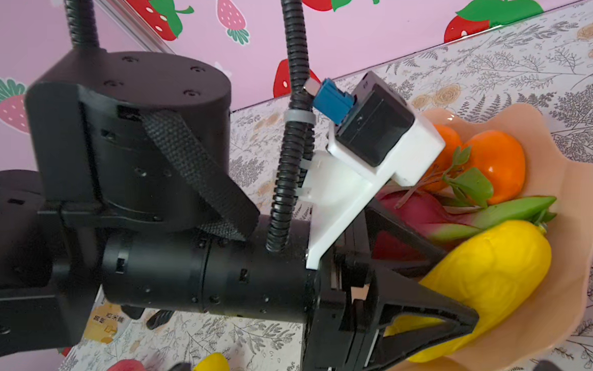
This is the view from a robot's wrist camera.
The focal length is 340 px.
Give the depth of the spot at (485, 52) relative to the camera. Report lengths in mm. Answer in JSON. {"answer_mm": 436}
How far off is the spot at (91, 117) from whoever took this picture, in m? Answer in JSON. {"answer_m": 0.133}
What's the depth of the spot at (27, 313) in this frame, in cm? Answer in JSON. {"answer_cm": 15.8}
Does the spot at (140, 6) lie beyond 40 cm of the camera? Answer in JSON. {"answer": true}
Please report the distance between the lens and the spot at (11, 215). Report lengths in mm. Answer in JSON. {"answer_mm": 161}
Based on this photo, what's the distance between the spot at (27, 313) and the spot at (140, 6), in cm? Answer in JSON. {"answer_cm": 84.6}
